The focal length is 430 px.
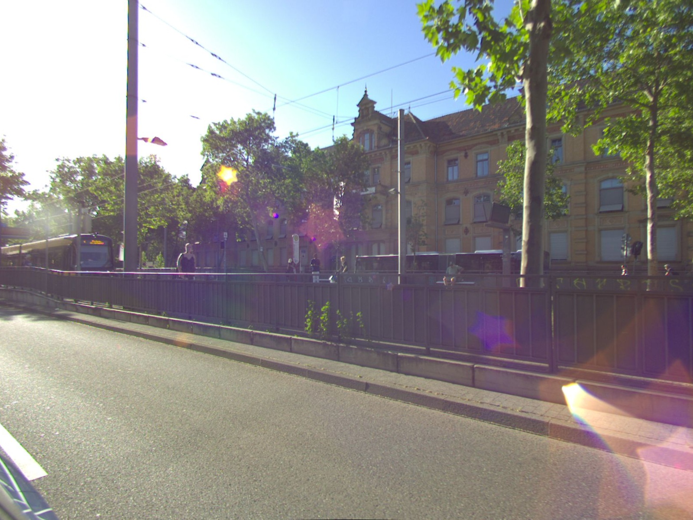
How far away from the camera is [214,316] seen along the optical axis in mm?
8247

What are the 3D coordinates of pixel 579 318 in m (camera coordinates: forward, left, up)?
(4.02, -2.18, -0.53)

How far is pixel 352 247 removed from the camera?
167 feet

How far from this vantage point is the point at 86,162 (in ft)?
239

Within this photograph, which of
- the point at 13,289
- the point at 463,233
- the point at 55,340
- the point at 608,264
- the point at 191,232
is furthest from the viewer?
the point at 191,232

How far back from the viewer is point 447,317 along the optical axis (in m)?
4.92

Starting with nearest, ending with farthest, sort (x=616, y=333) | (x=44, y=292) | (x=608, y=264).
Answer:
(x=616, y=333) → (x=44, y=292) → (x=608, y=264)

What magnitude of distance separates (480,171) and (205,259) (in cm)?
4783

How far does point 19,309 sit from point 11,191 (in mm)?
19572

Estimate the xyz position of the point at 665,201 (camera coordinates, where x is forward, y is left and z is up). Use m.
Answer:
(32.24, -24.05, 4.30)

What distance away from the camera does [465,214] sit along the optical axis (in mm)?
43203

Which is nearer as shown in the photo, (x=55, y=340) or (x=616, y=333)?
(x=616, y=333)

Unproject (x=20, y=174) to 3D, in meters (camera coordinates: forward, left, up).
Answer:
(32.36, 24.22, 6.18)

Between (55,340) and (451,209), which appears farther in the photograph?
(451,209)

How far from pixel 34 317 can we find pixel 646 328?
15424mm

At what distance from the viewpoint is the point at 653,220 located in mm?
32686

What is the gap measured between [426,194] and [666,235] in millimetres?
20340

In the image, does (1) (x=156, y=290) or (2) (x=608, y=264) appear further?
(2) (x=608, y=264)

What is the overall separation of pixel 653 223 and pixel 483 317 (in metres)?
35.8

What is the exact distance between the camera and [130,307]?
1083 centimetres

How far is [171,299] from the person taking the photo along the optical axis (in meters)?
9.28

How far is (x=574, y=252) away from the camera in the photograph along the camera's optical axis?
3626 centimetres

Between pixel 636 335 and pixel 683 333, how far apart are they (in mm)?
327
